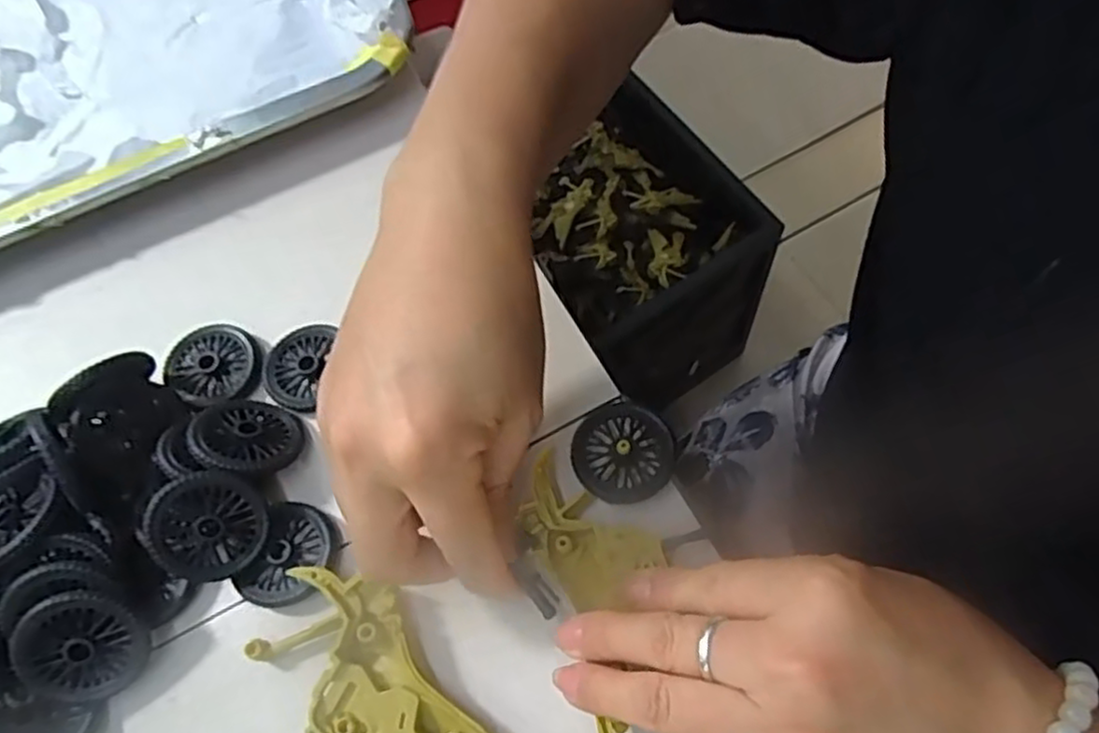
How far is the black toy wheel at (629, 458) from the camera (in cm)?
25.7
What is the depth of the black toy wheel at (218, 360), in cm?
28.5
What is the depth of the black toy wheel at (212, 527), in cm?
25.0
